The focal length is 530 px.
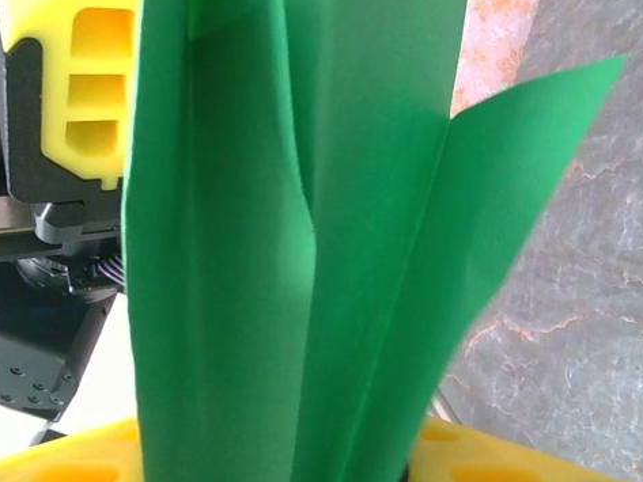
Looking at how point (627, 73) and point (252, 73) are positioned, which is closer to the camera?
point (252, 73)

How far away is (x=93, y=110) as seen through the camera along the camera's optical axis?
0.10 metres

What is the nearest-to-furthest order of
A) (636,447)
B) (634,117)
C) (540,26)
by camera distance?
(636,447)
(634,117)
(540,26)

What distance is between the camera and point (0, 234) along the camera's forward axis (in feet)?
0.43

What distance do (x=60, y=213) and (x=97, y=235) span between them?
0.057ft

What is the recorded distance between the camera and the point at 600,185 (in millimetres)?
427

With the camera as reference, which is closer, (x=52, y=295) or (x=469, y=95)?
(x=52, y=295)

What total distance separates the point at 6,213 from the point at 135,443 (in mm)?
87

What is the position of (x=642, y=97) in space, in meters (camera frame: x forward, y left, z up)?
(0.403, -0.236, 0.106)

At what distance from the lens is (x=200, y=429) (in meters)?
0.07

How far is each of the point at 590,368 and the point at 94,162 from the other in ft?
1.27

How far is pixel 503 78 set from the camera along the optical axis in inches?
25.47

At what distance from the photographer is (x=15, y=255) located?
0.445 ft

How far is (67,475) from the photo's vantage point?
0.07 m

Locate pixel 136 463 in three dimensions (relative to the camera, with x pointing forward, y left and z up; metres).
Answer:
(0.068, 0.024, -0.029)

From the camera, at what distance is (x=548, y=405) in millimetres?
428

